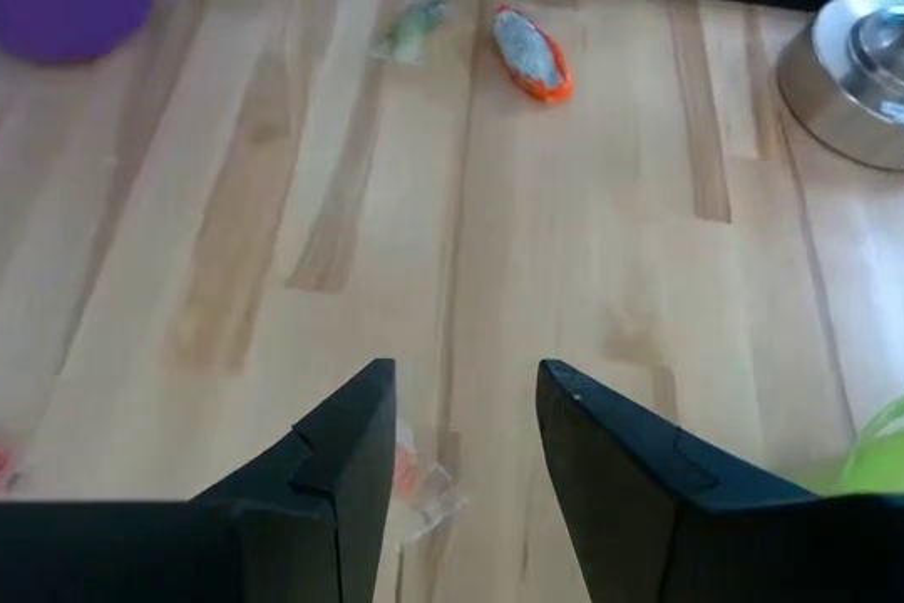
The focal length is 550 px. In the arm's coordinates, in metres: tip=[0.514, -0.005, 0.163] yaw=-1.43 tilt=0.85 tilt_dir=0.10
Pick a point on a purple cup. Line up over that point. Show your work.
Purple cup: pixel (47, 30)
Going straight down, the gripper lands at: (434, 502)
Offset right in the image ≈ -0.224 m
Offset up in the image ≈ 0.244 m
Image right, in the arm's axes = (cos(yaw), sin(yaw)) = (cos(-1.43), sin(-1.43)) = (0.140, -0.990)
Image up, in the arm's axes = (-sin(yaw), cos(yaw)) = (0.990, 0.140)
Move = offset right × image right + offset up × image up = -0.224 × (0.140, -0.990) + 0.244 × (0.990, 0.140) = (0.210, 0.256) m
New position = tip + move = (0.514, -0.005) + (0.210, 0.256) = (0.724, 0.251) m
Distance to move = √(0.210² + 0.256²) = 0.331 m
Already lined up (within 0.02 m)? 0.331 ≥ 0.02, so no
